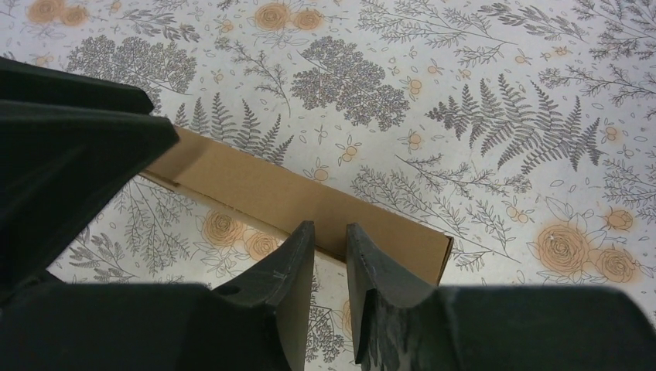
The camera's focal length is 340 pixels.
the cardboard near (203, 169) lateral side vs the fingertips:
left
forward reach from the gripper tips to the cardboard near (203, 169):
35 mm
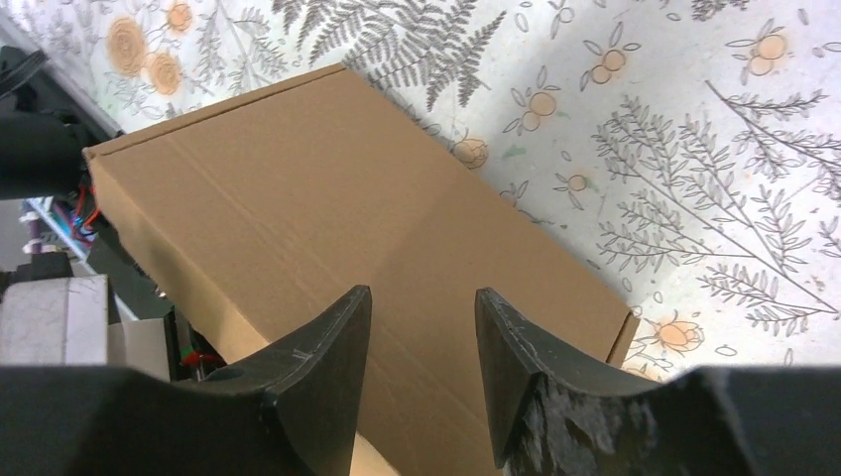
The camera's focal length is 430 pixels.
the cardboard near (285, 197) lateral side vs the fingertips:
left
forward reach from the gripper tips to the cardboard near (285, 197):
41 mm
